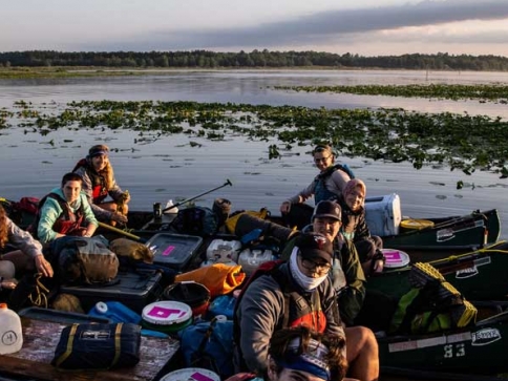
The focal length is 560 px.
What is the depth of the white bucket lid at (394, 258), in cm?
730.5
